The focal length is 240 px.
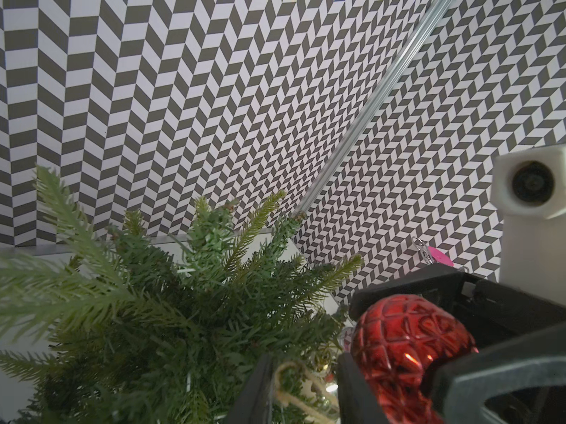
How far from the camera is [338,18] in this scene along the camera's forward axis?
466mm

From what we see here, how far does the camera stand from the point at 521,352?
83mm

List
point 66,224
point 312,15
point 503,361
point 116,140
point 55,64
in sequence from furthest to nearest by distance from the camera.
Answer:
point 312,15
point 116,140
point 55,64
point 66,224
point 503,361

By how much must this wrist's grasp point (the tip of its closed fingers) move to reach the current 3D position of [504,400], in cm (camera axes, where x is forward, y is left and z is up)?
(1.1, -10.0, -2.7)

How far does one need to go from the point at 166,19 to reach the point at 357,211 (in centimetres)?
64.4

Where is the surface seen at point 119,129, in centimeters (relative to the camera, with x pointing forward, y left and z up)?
(37.9, 25.6, 12.1)

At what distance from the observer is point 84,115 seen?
34.2 cm

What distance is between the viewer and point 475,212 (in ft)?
1.893

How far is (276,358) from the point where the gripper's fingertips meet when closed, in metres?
0.039

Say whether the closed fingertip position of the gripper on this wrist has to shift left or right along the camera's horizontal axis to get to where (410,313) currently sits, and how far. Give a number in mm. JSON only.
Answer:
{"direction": "right", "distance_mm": 54}

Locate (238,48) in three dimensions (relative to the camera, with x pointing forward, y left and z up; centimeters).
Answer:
(39.9, 7.2, 25.1)

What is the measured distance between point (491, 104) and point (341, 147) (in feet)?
1.192

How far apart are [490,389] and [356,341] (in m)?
0.048

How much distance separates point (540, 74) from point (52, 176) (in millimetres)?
795

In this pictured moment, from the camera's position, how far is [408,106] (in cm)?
65.8

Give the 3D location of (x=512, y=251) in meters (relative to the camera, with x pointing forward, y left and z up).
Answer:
(0.137, -0.134, -0.022)

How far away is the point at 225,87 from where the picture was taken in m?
0.432

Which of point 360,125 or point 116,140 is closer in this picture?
point 116,140

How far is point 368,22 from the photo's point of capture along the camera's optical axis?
0.516 metres

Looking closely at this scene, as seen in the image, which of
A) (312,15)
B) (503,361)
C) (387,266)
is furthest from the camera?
(387,266)

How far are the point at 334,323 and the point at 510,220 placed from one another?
115 millimetres

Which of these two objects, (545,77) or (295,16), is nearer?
(295,16)

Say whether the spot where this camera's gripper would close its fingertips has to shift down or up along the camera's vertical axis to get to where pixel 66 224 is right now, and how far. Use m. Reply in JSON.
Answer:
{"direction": "up", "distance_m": 0.047}

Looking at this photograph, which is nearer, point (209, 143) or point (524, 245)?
point (524, 245)

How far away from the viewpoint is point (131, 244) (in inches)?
5.51

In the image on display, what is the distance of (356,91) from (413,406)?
0.688 meters

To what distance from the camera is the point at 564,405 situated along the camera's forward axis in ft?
0.292
